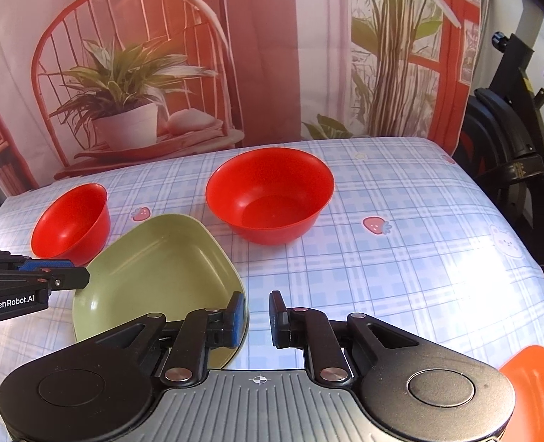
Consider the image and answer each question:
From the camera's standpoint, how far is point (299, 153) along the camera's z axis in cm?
27.2

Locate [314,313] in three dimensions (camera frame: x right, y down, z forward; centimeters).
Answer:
(1.6, 3.5, 9.5)

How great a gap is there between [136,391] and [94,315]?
16.8cm

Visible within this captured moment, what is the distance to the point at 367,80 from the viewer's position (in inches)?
16.52

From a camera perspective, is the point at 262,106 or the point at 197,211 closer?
the point at 197,211

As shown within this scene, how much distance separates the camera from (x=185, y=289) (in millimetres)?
177

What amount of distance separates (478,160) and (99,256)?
793mm

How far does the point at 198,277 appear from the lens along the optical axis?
0.589ft

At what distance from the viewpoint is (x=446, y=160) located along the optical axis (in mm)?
352

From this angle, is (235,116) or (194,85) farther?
(235,116)

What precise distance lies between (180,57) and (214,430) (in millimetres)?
477

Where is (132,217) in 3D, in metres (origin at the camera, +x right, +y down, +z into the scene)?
(-0.174, -0.005, 0.299)

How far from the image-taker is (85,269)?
169mm

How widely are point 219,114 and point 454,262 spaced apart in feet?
1.459

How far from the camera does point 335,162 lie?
0.345 meters

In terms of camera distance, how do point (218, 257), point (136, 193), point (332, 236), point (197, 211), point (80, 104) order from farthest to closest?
point (80, 104) → point (136, 193) → point (197, 211) → point (332, 236) → point (218, 257)

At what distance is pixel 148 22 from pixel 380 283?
485 mm

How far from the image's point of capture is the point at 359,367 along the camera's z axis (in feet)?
0.219

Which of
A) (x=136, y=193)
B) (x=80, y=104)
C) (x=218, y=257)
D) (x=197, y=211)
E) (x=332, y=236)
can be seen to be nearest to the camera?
(x=218, y=257)

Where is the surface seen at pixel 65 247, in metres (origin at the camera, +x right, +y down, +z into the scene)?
(-0.267, 0.031, 0.265)

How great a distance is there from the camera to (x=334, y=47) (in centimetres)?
37.6

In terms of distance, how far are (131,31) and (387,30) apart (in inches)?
17.01
